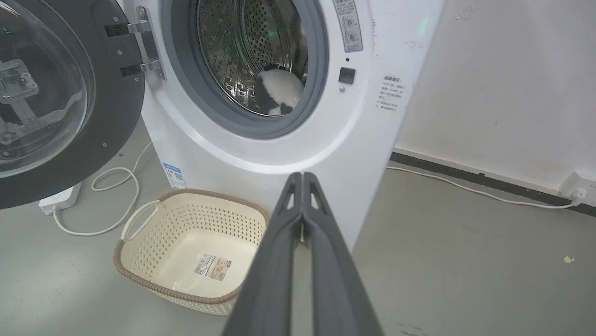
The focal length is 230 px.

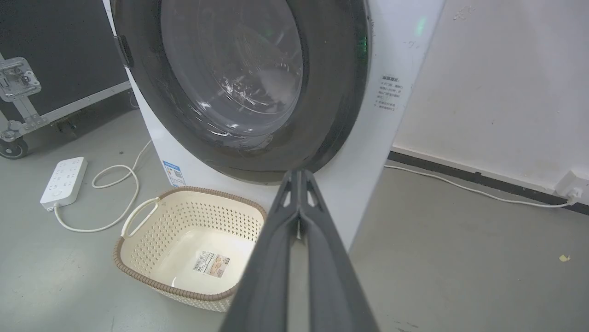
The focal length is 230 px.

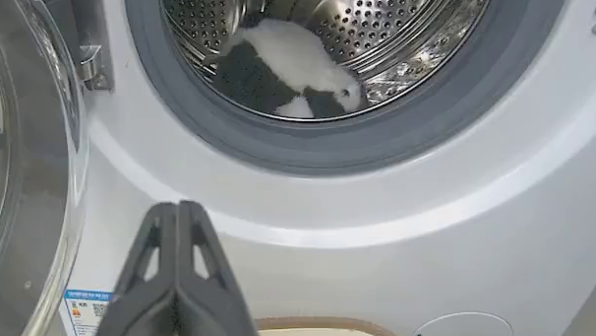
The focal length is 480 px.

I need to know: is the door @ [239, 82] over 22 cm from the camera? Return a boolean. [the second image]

True

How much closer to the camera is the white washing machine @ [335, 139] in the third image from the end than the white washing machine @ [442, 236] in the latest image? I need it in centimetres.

10.7 cm

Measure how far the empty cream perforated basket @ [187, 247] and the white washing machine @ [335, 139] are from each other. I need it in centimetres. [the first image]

Approximately 50.7 cm

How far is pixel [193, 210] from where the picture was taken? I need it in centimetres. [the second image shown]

Approximately 62.6 cm

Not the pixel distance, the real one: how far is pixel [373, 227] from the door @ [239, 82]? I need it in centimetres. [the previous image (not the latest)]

Approximately 57.1 cm

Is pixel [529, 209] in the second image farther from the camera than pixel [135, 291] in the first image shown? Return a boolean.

True

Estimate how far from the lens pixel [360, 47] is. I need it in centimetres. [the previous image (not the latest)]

Approximately 25.5 cm

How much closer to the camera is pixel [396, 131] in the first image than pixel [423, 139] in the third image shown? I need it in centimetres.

13.3 cm

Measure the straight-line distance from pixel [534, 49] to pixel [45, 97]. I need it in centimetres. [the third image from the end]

Approximately 110.5 cm

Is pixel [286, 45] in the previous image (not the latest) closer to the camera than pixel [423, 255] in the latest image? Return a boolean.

True

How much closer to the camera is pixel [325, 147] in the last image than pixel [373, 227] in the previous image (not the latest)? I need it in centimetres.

22.6 cm

